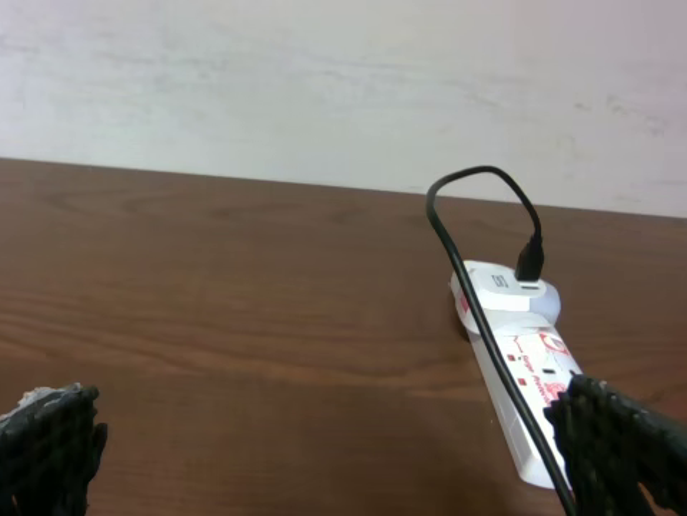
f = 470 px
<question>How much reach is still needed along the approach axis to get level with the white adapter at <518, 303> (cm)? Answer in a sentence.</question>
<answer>The forward distance from the fingertips along the gripper's pointing direction to the white adapter at <518, 303> is 24.0 centimeters.</answer>
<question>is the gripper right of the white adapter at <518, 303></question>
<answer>No</answer>
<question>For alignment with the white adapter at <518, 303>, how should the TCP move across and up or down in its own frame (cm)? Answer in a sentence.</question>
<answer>The sideways and vertical offset from the gripper's axis to the white adapter at <518, 303> is 15.5 centimeters right and 11.1 centimeters down.</answer>
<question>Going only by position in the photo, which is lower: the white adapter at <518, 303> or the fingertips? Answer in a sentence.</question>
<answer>In the photo, the fingertips appear lower than the white adapter at <518, 303>.</answer>
